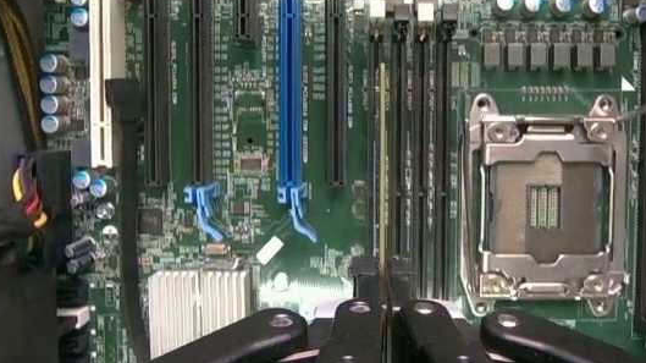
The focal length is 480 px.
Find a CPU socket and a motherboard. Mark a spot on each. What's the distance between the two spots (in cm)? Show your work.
CPU socket: pixel (545, 179), depth ≈ 22.0 cm
Motherboard: pixel (387, 75), depth ≈ 21.9 cm
Difference across the image ≈ 8.6 cm
Depth difference = 22.0 - 21.9 = 0.1 cm
Straight-line distance = √(difference across the image² + depth difference²) = √(8.6² + 0.1²) = 8.6 cm
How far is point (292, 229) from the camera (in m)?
0.224
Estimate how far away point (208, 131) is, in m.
0.221
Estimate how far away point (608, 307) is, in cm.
22.4
